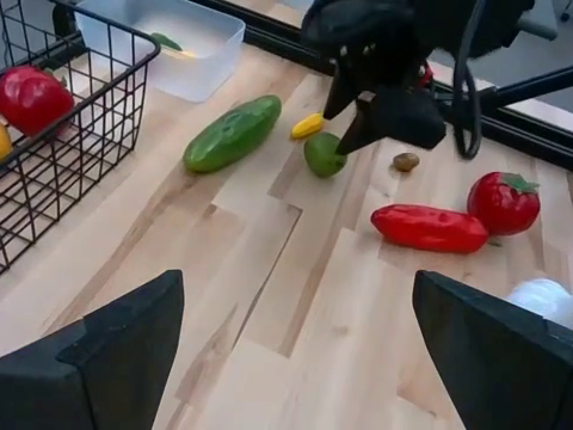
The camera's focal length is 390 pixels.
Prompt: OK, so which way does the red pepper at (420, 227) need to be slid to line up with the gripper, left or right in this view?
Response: left

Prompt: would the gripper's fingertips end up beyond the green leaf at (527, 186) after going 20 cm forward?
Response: no

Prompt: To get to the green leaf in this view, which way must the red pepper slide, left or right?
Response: right

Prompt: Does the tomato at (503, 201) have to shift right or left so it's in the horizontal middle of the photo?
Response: left

